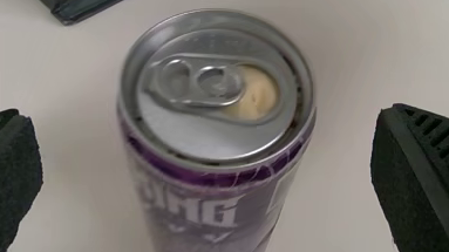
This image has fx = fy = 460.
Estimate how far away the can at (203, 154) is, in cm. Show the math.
Physical span ≈ 5.4 cm
Edges: (131, 171), (312, 130)
Apparent span = √((312 − 131)² + (171 − 130)²) = 186 px
Distance from the camera = focal length × physical span ÷ apparent span = 460 × 5.4 ÷ 186 = 13.4 cm
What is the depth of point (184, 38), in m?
0.137
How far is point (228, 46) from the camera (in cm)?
13.7
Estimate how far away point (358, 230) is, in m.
0.258
